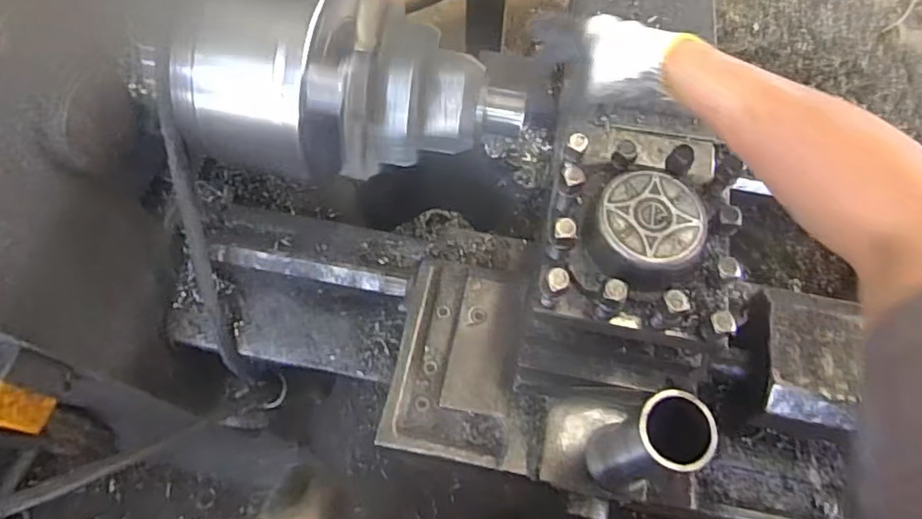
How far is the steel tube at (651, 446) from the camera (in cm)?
49.4
